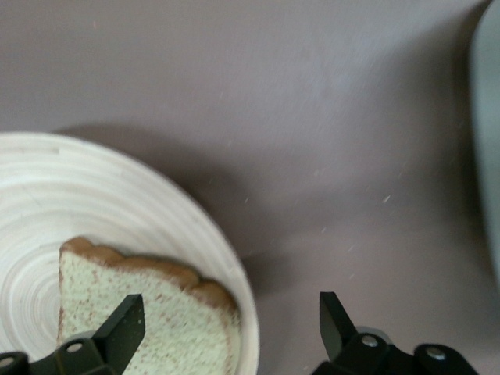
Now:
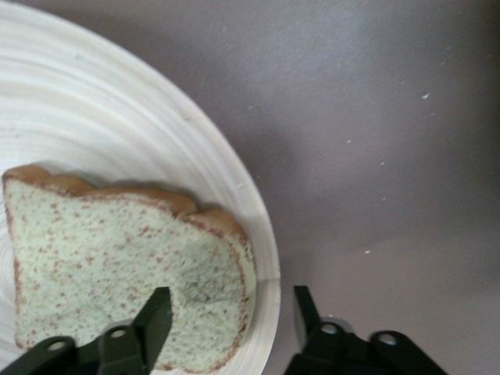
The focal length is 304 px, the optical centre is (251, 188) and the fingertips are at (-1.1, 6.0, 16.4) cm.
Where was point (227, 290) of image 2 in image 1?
[217, 348]
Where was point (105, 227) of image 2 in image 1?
[129, 291]
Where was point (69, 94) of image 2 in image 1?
[113, 193]
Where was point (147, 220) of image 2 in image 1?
[161, 290]
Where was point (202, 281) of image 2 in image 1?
[198, 339]
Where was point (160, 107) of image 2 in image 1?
[177, 209]
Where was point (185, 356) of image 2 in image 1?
out of view
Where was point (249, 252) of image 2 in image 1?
[236, 319]
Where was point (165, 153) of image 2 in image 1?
[178, 239]
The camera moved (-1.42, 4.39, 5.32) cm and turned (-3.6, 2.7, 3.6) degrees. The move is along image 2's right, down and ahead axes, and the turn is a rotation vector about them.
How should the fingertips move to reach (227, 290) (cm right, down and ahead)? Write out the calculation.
In image 1: (217, 348)
Lens distortion: small, but the point shifts too little to triangulate reliably
Estimated depth ~ 15.9 cm
Right of the camera = (x - centre x) * depth / focal length = (227 - 251) * 15.9 / 304 = -1.3 cm
Down from the camera = (y - centre y) * depth / focal length = (290 - 188) * 15.9 / 304 = 5.3 cm
Offset = (right, down, depth) - fingertips = (-1.3, 5.3, 15.9) - (-1.1, 6.0, 16.4) = (-0.2, -0.7, -0.5) cm
Between the fingers? yes
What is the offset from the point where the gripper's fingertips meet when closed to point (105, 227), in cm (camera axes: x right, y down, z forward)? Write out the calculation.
In image 1: (129, 291)
Lens distortion: small
Corrected for the turn = (129, 291) rotated by (3.6, -2.7, -3.6) degrees = (121, 280)
Shift in y = 280 - 227 = 53 px
Pixels from centre = 280 - 188 = 92 px
Depth = (focal length * move down - pixels from centre * move ahead) / shift = (304 * 4.39 - 92 * 5.32) / 53 = (1334.56 - 489.44) / 53 = 845.12 / 53 = 15.9 cm
Right of the camera ~ -7.8 cm
Down from the camera ~ 2.1 cm
Offset = (right, down, depth) - fingertips = (-7.8, 2.1, 15.9) - (-1.1, 6.0, 16.4) = (-6.7, -3.9, -0.5) cm
Between the fingers? no
